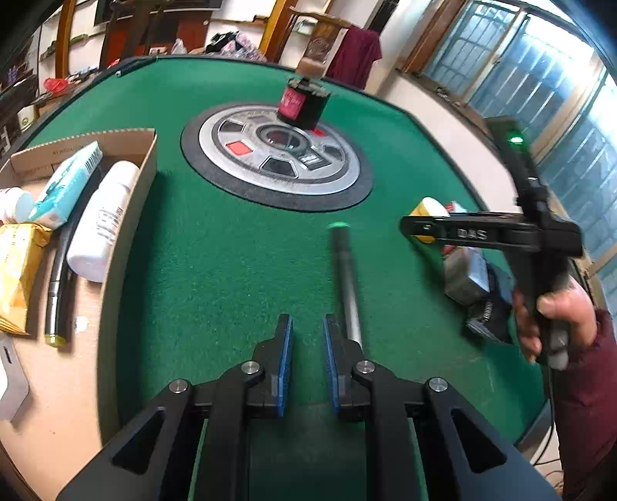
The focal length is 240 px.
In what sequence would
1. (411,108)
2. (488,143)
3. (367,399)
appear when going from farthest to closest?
(411,108), (488,143), (367,399)

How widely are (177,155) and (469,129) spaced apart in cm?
147.5

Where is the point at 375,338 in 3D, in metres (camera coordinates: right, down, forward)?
(0.045, 0.052, 0.146)

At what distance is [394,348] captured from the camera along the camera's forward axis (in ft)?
0.479

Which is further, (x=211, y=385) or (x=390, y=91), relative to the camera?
(x=390, y=91)

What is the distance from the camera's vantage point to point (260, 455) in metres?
0.087

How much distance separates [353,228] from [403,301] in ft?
0.239

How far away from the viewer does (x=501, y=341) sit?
0.506ft

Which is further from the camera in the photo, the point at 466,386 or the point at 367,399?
the point at 466,386

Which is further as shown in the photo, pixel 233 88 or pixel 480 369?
pixel 233 88

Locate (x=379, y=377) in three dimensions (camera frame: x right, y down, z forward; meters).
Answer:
(0.025, 0.040, 0.071)

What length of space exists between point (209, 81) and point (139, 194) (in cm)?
31.2

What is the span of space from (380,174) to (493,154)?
115.2 centimetres

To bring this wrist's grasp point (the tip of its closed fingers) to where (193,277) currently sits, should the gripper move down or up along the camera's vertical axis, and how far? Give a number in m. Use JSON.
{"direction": "up", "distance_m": 0.024}

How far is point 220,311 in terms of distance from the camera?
0.401 ft

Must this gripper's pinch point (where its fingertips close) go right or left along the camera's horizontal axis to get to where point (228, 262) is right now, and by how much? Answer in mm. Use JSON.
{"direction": "left", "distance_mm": 48}

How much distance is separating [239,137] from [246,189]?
8.0cm

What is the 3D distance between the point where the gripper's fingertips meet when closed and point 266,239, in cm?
6.2

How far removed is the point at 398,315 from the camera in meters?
0.162

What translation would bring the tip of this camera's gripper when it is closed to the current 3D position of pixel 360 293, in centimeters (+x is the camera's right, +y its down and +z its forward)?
(3.7, -1.1, 3.1)

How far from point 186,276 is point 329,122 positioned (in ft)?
0.976

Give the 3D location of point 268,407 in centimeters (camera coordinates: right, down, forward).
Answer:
(-1.2, 4.5, 6.2)

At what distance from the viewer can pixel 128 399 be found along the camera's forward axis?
0.077 meters

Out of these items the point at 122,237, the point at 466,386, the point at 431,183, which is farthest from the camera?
the point at 431,183

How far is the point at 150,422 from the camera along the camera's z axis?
0.045 m

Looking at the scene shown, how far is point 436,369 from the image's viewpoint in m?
0.147

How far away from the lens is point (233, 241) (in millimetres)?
149
